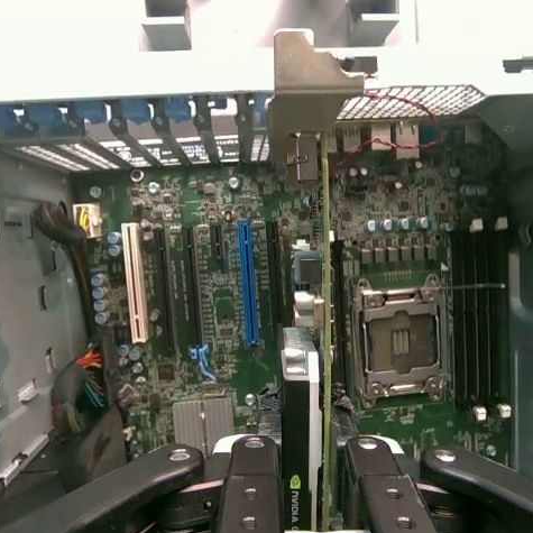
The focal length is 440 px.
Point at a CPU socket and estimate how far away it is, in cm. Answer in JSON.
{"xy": [401, 356], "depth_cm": 34.7}
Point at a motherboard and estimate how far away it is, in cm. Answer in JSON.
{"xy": [207, 263], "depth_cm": 33.1}
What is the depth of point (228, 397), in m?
0.338
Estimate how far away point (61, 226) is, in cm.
26.4
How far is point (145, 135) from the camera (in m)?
0.228
